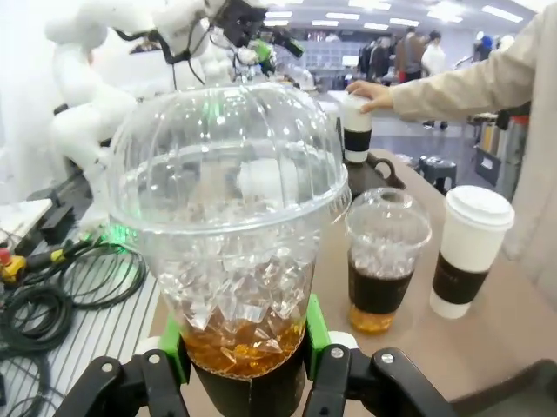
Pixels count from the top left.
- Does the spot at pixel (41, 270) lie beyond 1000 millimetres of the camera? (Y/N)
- N
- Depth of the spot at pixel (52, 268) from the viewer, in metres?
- Approx. 0.652 metres
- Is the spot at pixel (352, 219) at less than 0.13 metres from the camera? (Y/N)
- N
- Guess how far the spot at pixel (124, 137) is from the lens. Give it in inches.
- Approx. 3.2 inches
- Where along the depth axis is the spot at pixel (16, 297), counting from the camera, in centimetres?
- Approx. 56.0 centimetres
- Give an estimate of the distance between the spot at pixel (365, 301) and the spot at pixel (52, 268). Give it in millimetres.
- Approx. 747 millimetres
